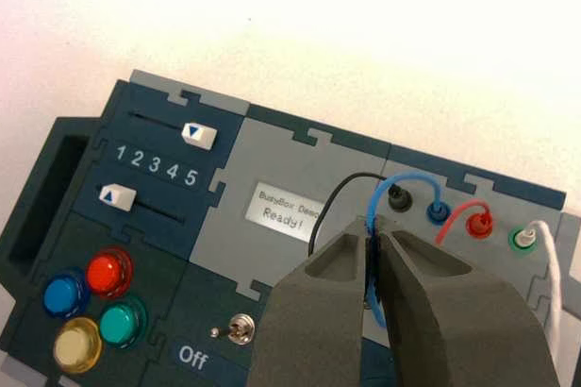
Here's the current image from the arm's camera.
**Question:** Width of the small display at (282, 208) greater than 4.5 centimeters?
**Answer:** No

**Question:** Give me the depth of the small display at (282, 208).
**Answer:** 24.8 centimeters

